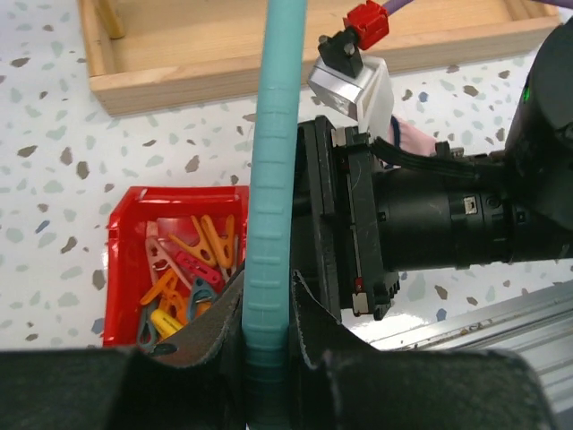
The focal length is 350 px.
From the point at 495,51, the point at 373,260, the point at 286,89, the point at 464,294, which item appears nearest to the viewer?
the point at 286,89

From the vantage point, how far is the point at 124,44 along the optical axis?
0.40 metres

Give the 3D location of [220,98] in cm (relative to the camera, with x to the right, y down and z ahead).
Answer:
(-8.4, -14.0, 40.9)

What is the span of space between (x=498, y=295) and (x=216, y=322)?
41.6 centimetres

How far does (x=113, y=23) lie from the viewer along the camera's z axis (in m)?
0.38

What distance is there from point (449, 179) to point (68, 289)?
0.36m

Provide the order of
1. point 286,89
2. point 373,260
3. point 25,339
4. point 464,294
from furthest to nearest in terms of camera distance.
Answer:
1. point 464,294
2. point 25,339
3. point 373,260
4. point 286,89

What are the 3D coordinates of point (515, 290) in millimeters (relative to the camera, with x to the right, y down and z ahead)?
(266, 87, 412)

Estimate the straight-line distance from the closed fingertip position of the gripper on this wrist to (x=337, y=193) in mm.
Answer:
52

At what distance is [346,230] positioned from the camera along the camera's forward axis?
0.17 meters

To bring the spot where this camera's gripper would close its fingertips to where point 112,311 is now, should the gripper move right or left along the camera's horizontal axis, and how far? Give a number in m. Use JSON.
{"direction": "left", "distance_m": 0.135}

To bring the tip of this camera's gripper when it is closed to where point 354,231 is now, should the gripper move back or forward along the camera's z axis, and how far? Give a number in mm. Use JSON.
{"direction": "forward", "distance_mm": 20}

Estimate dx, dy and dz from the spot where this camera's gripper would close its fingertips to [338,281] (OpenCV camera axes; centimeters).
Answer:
(3.2, 0.8, 2.7)

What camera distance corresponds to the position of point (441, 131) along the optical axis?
0.44 m

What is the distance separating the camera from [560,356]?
400 mm

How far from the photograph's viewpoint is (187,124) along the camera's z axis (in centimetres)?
39.9

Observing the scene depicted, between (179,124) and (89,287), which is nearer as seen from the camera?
(89,287)

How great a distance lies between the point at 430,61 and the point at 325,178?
0.37 m

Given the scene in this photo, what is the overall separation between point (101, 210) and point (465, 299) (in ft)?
1.36

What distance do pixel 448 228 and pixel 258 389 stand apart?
0.400 feet

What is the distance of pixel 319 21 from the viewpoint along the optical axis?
1.463 ft

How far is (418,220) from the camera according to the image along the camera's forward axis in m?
0.17

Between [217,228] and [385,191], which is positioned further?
[217,228]

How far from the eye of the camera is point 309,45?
436 millimetres

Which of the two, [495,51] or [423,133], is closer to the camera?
[423,133]

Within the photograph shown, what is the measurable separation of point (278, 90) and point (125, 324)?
277 millimetres

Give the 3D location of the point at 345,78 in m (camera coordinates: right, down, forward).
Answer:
(0.030, -0.080, 0.199)
